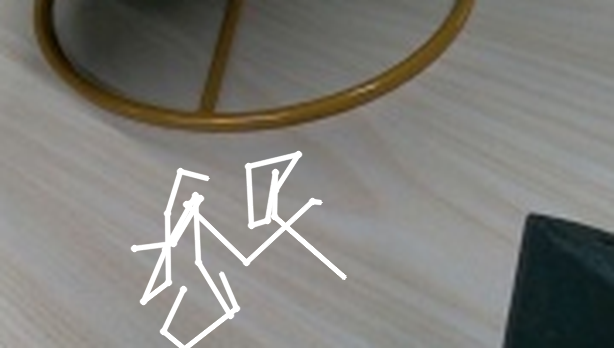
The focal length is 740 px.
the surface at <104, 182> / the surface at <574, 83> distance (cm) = 14.2
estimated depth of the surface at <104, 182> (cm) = 21.6
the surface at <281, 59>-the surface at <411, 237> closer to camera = surface at <411, 237>
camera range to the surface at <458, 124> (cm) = 22.6
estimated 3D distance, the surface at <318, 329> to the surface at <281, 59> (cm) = 9.9
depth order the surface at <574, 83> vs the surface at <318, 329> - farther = surface at <574, 83>
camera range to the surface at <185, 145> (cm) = 22.4
